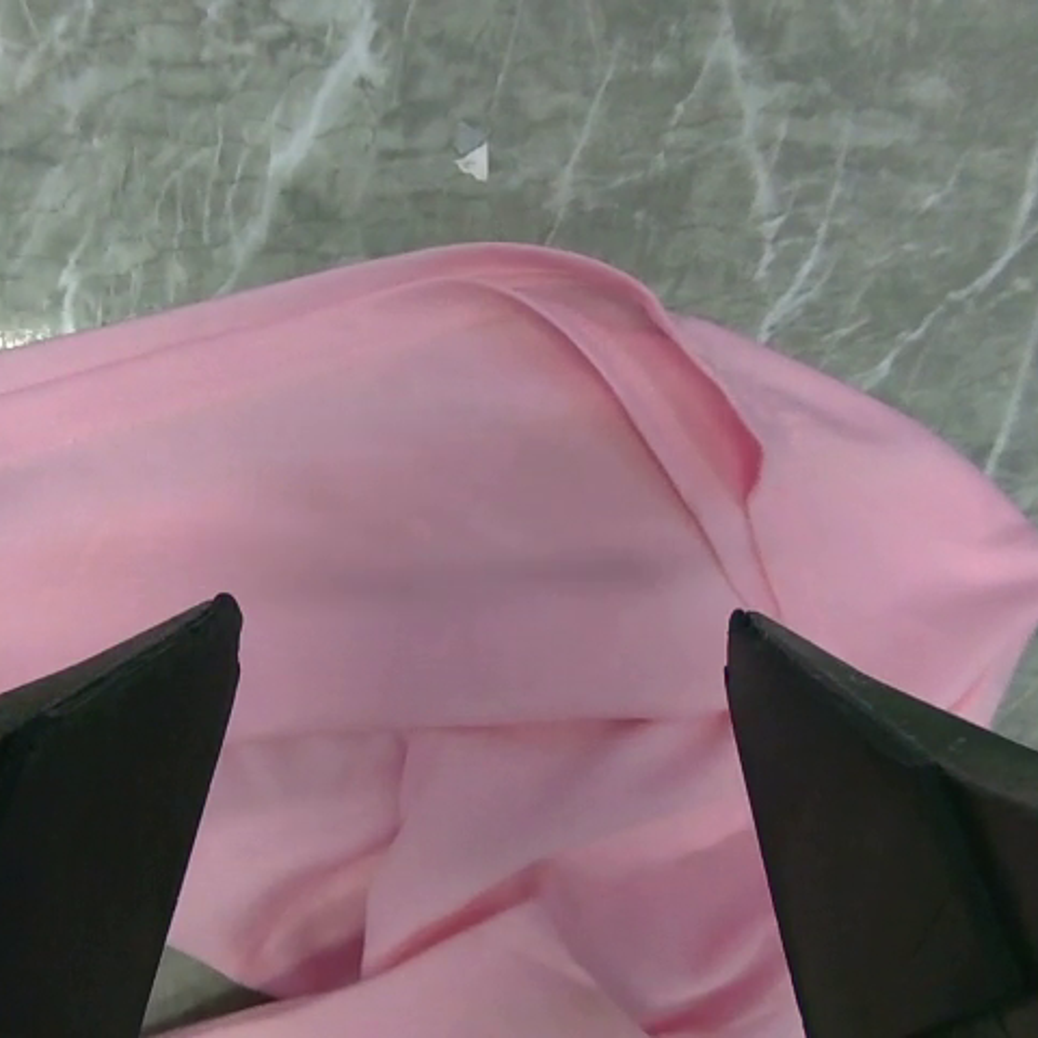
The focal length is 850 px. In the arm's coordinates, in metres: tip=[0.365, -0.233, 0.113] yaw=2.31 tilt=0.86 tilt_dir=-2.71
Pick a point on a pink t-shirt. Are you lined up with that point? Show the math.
Pink t-shirt: pixel (476, 543)
Where the gripper would land if it went straight down: (380, 562)
Error right in the image ≈ 0.028 m
Error up in the image ≈ 0.006 m
Image right, in the arm's axes = (cos(yaw), sin(yaw)) = (cos(2.31), sin(2.31)) = (-0.674, 0.739)
Image up, in the arm's axes = (-sin(yaw), cos(yaw)) = (-0.739, -0.674)
Move = error right × image right + error up × image up = 0.028 × (-0.674, 0.739) + 0.006 × (-0.739, -0.674) = (-0.023, 0.017) m
Goal = tip + move = (0.365, -0.233) + (-0.023, 0.017) = (0.342, -0.216) m
Length of the move = √((-0.023)² + 0.017²) = 0.029 m
Lined up (within 0.02 m)? 0.029 ≥ 0.02, so no
